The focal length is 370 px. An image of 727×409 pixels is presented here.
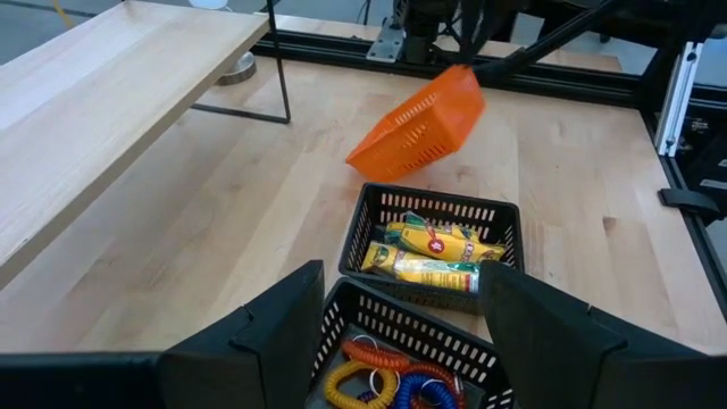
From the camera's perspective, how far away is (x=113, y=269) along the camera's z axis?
0.368 m

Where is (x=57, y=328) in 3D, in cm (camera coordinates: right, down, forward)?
(-27.7, 10.8, 32.6)

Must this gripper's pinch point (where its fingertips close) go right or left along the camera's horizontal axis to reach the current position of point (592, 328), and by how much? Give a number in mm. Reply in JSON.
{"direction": "right", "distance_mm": 30}

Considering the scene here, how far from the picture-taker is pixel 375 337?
0.320 meters

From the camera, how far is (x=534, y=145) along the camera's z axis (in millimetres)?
507

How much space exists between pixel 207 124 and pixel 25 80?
8.57 inches

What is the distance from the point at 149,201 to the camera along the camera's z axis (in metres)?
0.432

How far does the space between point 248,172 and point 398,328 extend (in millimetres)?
282

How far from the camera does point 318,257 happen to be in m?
0.381

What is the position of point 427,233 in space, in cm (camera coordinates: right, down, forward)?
(5.7, 2.3, 34.2)

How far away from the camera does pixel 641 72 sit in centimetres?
64.6

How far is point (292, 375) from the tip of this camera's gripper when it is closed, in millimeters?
45

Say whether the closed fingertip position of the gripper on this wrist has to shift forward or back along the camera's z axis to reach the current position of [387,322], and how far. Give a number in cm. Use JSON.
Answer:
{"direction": "forward", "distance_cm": 19.4}

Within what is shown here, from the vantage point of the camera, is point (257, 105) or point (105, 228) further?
point (257, 105)

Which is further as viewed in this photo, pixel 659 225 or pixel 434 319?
pixel 659 225

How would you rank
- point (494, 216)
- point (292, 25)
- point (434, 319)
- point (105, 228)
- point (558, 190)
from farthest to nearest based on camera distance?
1. point (292, 25)
2. point (558, 190)
3. point (105, 228)
4. point (494, 216)
5. point (434, 319)

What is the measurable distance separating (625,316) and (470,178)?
0.705 ft

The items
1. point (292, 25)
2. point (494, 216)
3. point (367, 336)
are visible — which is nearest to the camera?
point (367, 336)

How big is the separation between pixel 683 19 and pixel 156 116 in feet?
2.121

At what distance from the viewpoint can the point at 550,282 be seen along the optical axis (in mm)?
363

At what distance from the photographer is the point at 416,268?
1.039ft

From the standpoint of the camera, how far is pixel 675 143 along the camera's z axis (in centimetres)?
49.5

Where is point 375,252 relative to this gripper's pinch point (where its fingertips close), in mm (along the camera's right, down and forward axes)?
(-2, 24, 248)

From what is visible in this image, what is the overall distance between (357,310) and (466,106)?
22.6 centimetres

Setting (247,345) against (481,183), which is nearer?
(247,345)

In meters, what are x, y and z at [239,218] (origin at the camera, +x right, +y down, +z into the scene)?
(-0.144, 0.012, 0.416)

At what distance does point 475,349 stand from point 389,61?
1.644 feet
